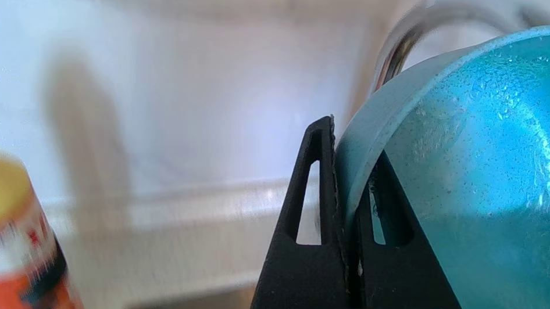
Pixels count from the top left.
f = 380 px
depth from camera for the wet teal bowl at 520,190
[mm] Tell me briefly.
Roughly 169 mm.
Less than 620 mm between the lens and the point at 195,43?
yep
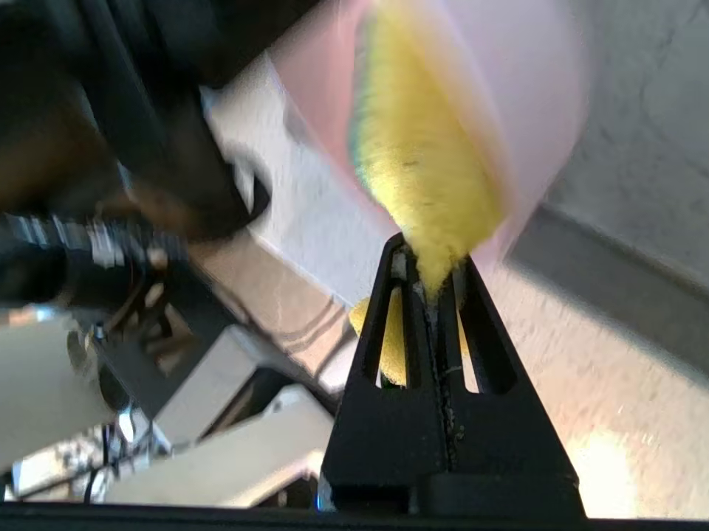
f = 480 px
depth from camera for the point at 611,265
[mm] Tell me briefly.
Roughly 457 mm.
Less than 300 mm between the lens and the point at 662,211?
nope
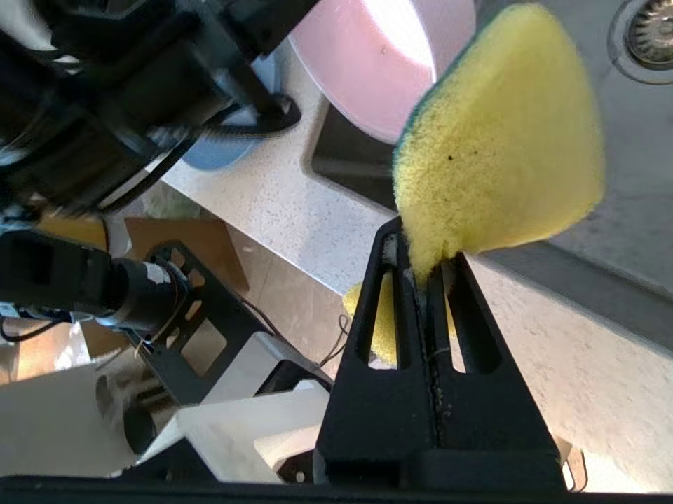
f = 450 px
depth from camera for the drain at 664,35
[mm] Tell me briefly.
Roughly 464 mm.
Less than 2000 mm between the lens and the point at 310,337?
yep
